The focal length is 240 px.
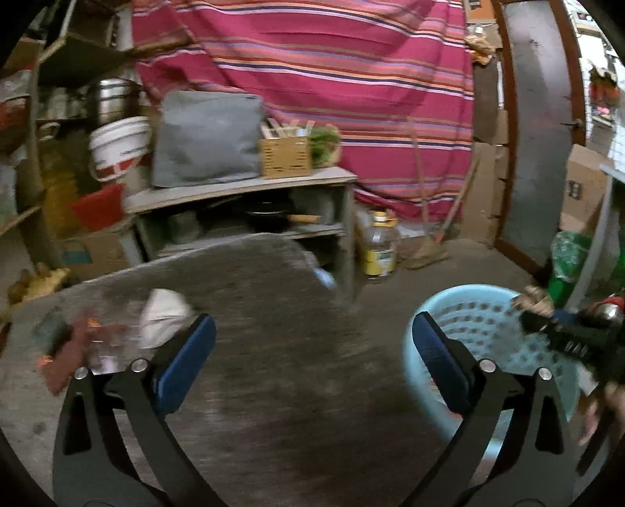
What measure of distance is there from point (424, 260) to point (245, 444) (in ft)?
4.25

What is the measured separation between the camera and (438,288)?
3.491 feet

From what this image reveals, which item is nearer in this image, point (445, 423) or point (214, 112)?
point (445, 423)

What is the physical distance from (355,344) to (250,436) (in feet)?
0.46

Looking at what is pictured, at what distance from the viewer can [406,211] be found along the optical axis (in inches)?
51.60

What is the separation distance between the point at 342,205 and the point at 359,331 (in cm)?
60.9

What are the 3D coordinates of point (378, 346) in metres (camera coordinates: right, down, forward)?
(0.069, 0.102, 0.232)

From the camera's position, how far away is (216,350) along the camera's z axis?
0.774 feet

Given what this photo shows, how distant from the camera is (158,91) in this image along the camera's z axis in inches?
30.94

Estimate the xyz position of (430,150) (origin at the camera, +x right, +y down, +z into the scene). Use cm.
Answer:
(67.1, -56.0, 118.1)

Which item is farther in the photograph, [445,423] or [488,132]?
[488,132]

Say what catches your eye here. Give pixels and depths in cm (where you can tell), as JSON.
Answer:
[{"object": "striped pink cloth", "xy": [332, 78], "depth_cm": 91.3}, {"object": "reddish-brown wrapper", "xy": [70, 351]}, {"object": "grey felt-covered table", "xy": [254, 312], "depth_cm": 28.8}, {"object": "white crumpled scrap", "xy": [164, 316], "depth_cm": 24.3}]

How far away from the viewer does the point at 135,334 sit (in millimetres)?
247

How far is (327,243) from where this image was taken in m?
1.05

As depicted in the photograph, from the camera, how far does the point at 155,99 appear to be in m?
0.80

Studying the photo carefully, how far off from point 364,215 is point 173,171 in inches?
36.43

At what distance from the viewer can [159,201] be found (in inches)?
26.26

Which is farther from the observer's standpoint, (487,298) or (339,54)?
(339,54)
